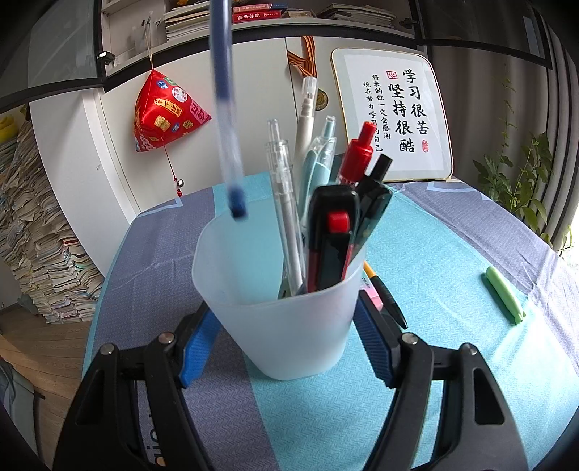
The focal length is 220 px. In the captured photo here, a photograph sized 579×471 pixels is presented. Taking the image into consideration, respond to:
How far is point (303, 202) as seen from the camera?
0.087 metres

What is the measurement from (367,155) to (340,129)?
1.962ft

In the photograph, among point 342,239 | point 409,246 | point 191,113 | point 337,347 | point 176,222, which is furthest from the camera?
point 191,113

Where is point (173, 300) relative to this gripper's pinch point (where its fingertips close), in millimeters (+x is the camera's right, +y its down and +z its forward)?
(-113, 27, 56)

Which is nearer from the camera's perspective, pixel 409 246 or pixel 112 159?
pixel 409 246

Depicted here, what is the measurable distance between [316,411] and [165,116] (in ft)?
1.632

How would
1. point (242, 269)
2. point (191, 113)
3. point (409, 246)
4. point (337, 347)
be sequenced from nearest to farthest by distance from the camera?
point (337, 347)
point (242, 269)
point (409, 246)
point (191, 113)

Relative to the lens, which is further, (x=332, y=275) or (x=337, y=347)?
(x=337, y=347)

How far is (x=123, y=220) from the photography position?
0.495 m

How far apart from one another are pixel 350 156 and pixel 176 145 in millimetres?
566

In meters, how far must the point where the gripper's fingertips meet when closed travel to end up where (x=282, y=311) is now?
0.061

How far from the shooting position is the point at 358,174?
7.5cm

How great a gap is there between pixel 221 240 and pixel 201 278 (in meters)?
0.029

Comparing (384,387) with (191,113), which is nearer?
(384,387)

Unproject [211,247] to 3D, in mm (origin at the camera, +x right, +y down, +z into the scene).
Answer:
(-40, 6, 106)

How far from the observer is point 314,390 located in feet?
0.381

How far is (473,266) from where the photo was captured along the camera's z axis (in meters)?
0.167

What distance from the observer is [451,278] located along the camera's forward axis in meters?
0.163

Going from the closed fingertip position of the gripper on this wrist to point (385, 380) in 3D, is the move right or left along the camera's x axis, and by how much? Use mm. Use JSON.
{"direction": "right", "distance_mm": 35}

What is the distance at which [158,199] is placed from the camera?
0.557 meters

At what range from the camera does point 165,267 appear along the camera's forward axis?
0.226 m

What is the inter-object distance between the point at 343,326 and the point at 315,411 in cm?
6.6

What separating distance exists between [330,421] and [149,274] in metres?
0.235

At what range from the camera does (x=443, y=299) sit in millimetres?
150

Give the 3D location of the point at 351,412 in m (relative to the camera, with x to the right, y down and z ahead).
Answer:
(0.037, 0.107, 0.100)

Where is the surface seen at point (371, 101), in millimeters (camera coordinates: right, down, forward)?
(125, -210, 283)

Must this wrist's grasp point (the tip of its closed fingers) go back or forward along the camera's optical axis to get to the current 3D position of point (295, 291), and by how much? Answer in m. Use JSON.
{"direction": "back", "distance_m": 0.042}
